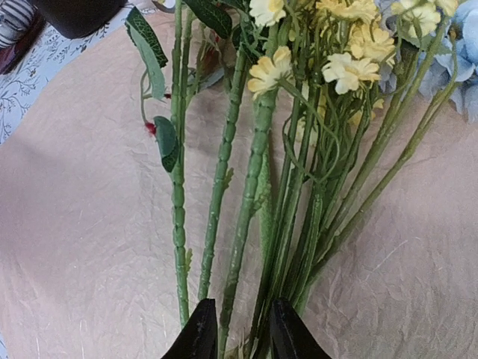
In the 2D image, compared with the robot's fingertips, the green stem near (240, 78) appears higher.
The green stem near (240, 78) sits 10.6 cm from the gripper's fingertips.
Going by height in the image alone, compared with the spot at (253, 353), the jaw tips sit higher.
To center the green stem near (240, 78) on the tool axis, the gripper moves 0.1 cm left and 8.1 cm up.
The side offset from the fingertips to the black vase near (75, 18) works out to 16.5 cm left.
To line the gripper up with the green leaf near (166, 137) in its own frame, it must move 5.7 cm up.
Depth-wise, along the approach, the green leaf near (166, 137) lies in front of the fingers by 4.3 cm.
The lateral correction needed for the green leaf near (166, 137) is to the left.
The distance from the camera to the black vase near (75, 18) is 18.3 cm.
